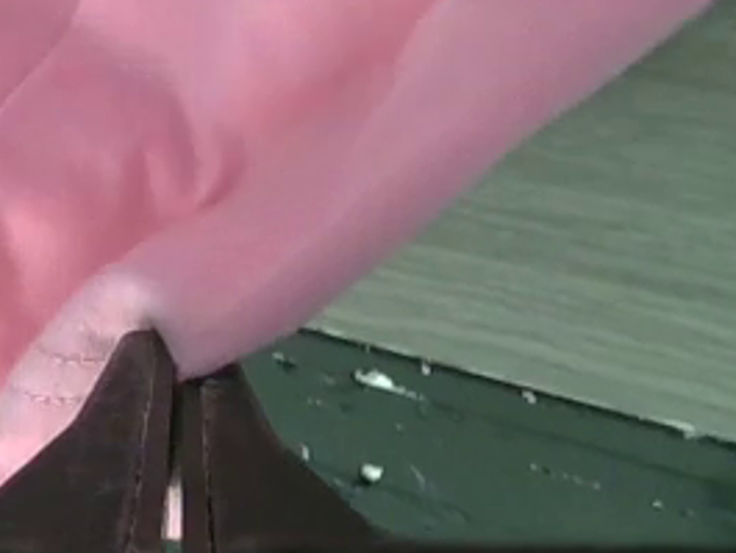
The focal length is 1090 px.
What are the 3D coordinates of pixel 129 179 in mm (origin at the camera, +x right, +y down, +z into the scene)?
(-44, -18, 196)

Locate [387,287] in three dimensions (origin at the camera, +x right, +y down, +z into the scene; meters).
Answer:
(0.003, 0.002, 0.231)

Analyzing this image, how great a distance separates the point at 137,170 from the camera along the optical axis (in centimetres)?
19.7

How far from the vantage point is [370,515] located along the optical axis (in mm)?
268

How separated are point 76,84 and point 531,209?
88 millimetres

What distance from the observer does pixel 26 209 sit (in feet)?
0.61

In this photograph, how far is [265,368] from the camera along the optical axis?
0.842 ft

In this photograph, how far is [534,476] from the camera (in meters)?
0.24

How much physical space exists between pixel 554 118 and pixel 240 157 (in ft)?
0.18

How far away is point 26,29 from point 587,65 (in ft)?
0.35

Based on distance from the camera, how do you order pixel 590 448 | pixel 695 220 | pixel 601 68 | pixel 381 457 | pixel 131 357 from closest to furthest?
pixel 131 357 → pixel 601 68 → pixel 695 220 → pixel 590 448 → pixel 381 457

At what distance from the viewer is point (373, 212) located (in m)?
0.17

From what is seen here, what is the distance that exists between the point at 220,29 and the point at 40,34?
39mm

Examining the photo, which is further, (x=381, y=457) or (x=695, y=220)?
(x=381, y=457)

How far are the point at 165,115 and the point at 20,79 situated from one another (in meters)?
0.03

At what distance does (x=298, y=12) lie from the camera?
189mm

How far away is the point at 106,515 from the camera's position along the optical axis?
8.4 cm

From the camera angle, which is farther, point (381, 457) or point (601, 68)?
point (381, 457)

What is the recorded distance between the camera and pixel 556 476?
0.24m

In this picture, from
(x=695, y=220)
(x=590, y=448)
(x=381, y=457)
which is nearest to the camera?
(x=695, y=220)

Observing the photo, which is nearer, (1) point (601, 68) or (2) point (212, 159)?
(1) point (601, 68)

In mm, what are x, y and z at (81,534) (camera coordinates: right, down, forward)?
(-21, 19, 80)
